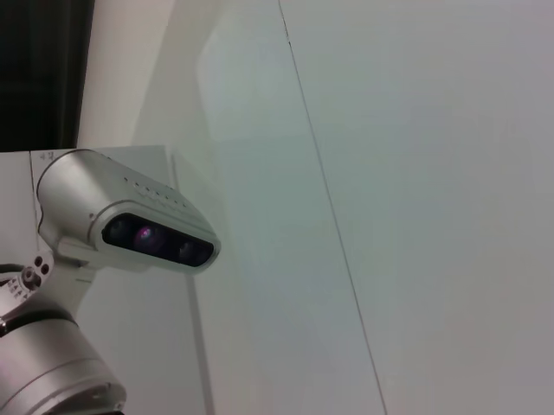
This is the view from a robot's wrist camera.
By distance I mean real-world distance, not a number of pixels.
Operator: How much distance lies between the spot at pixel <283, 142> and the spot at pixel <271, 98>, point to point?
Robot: 0.07 metres
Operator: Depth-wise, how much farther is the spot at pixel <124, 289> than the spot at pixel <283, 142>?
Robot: 0.59 metres
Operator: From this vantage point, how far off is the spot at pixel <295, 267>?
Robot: 0.74 metres
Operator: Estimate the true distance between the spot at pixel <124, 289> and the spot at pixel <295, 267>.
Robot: 0.73 metres
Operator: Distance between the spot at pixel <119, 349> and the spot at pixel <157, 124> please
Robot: 0.59 metres
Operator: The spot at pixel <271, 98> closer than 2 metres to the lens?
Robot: yep
